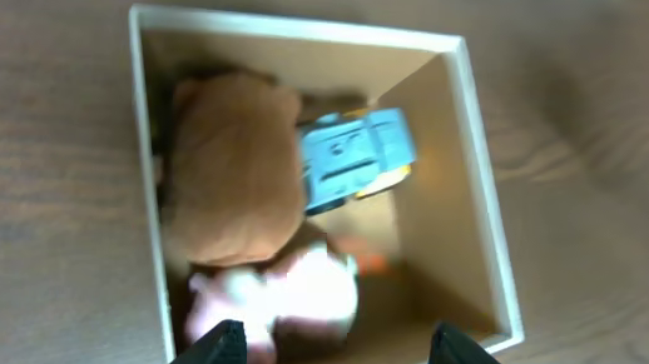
Question: Who's farther from the camera here, the brown plush toy at (233, 174) or point (358, 144)?
Answer: point (358, 144)

Question: Tell me the distance between the pink toy at (303, 299) and the brown plush toy at (233, 174). (in centimeters)
Answer: approx. 8.9 centimeters

Question: Checking: how far is point (358, 144) from point (437, 145)? (in centimeters)
Answer: approx. 6.0 centimeters

Question: What's the depth to point (395, 264)? (in centimeters)
Answer: approx. 31.8 centimeters

